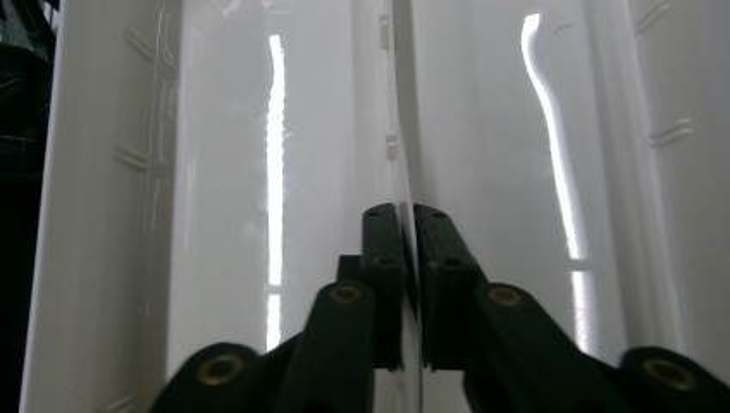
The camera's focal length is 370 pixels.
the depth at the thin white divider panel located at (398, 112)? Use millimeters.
About 227 mm
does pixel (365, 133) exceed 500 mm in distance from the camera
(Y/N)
N
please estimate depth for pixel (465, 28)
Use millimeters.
About 232 mm
